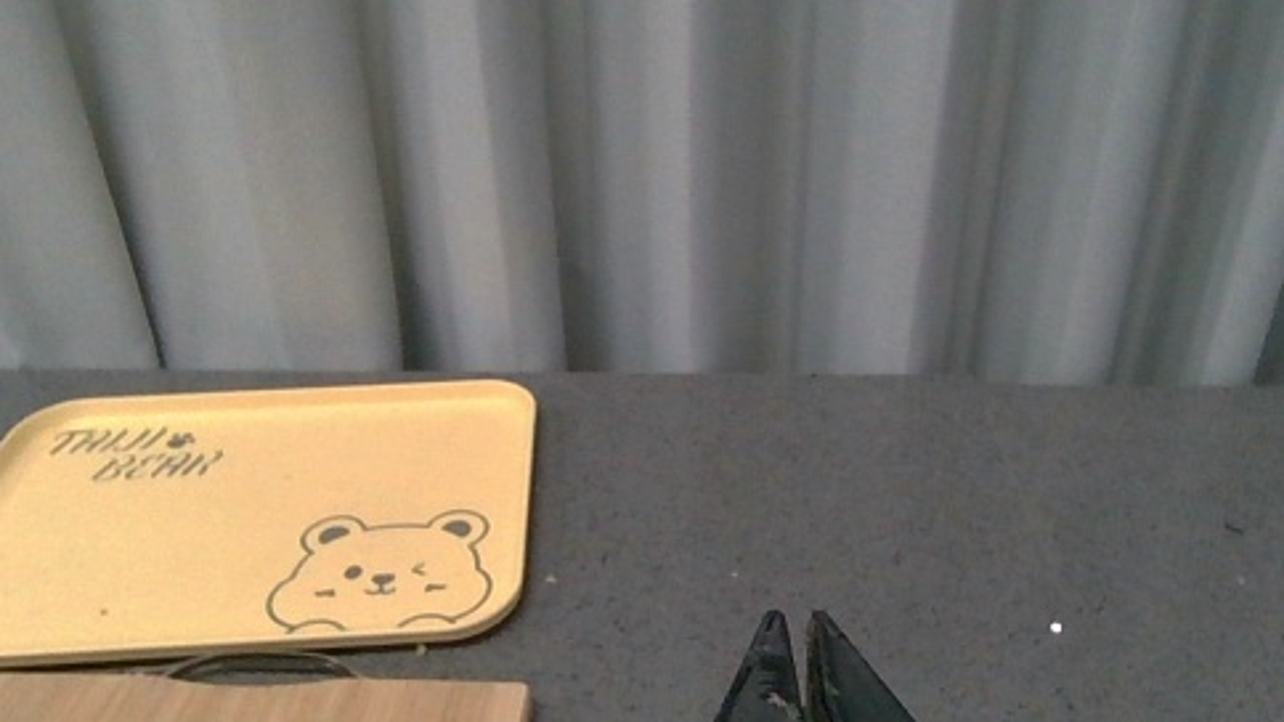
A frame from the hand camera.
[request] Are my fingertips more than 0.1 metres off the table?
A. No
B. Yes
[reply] B
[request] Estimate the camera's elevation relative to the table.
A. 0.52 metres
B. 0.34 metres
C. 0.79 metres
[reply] B
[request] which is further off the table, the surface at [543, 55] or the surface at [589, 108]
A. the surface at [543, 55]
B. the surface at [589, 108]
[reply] A
